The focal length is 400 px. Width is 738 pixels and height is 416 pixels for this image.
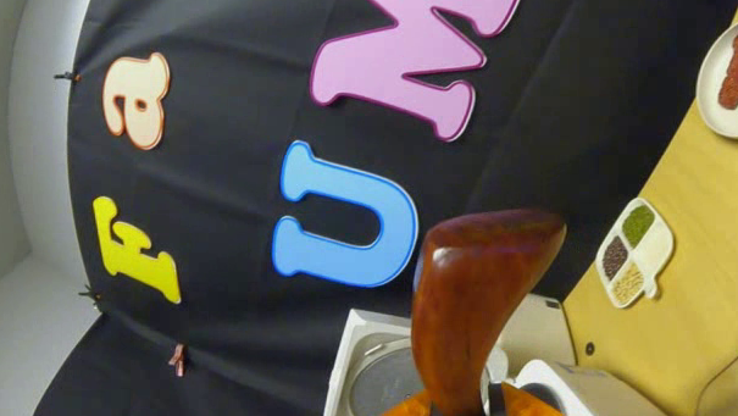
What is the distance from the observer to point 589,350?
21.85 inches

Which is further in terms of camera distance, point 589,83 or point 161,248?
point 161,248

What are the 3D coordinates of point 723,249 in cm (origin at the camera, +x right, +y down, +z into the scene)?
(41.4, 5.8, 31.8)

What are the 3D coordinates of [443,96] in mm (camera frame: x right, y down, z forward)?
(121, -216, 638)

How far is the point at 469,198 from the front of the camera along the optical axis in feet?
2.381

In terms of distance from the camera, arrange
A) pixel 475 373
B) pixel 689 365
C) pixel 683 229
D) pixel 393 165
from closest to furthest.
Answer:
pixel 475 373 → pixel 689 365 → pixel 683 229 → pixel 393 165

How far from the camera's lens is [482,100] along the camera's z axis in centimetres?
62.4

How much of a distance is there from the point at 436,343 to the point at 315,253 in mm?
791

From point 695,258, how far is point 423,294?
489 mm

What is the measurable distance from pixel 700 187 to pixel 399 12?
0.563 m

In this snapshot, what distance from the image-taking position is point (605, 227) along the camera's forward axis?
67.8cm

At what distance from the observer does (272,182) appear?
0.814 metres

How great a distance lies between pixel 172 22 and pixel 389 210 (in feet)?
2.257

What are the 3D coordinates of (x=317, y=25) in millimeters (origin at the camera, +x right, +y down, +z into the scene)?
(-110, -365, 627)

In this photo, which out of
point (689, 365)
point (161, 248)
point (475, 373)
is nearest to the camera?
point (475, 373)

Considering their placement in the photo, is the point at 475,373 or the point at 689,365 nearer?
the point at 475,373

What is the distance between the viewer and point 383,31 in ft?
1.976

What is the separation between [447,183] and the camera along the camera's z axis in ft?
2.370

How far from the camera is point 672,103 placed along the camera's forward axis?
515 mm

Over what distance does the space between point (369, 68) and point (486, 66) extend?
201 mm

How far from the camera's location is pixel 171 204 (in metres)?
0.895

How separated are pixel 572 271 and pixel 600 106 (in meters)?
0.402
